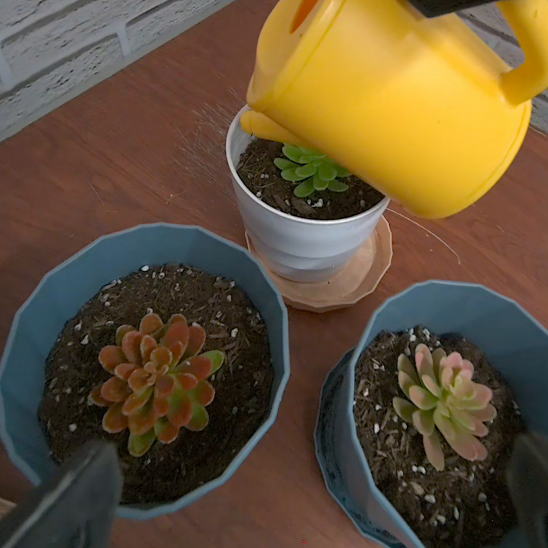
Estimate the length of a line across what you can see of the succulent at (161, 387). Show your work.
Actual span ≈ 5.5 cm
Endpoints: (136, 330), (179, 428)
Apparent span = √((179 − 136)² + (428 − 330)²) = 107 px
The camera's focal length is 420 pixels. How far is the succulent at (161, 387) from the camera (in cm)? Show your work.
Depth = focal length × actual span / apparent span = 420 × 5.5 / 107 = 21.6 cm
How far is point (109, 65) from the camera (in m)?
0.53
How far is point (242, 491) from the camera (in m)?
0.29
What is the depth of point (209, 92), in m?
0.50
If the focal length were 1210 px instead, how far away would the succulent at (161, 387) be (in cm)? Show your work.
Depth = focal length × actual span / apparent span = 1210 × 5.5 / 107 = 62.2 cm
